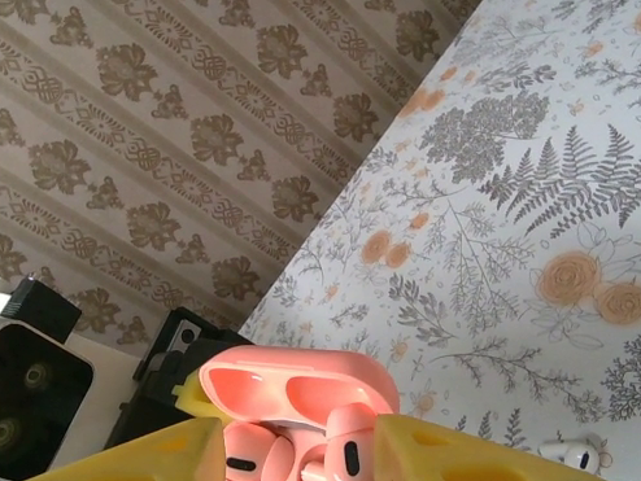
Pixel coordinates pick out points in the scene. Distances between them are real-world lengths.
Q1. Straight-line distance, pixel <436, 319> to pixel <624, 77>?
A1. 23.6 cm

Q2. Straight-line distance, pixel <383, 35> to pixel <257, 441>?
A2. 66.5 cm

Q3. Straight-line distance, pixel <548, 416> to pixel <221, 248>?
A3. 49.3 cm

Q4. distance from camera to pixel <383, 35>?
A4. 69.8 cm

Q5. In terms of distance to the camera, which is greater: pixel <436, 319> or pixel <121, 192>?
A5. pixel <121, 192>

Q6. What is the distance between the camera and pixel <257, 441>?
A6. 13.1 cm

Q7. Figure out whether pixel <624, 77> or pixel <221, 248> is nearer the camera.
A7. pixel <624, 77>

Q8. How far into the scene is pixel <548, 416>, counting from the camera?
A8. 29.8 cm

